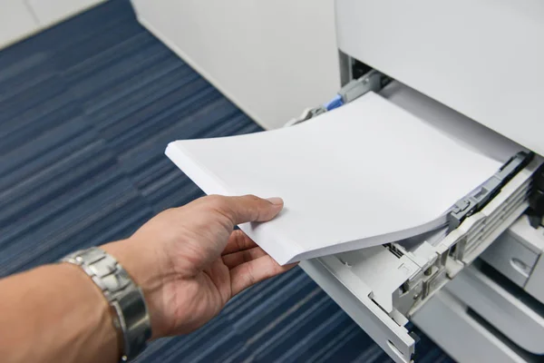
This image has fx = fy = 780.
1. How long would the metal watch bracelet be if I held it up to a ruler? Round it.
Probably 3 inches.
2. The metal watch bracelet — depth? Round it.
Its depth is about 18 inches.
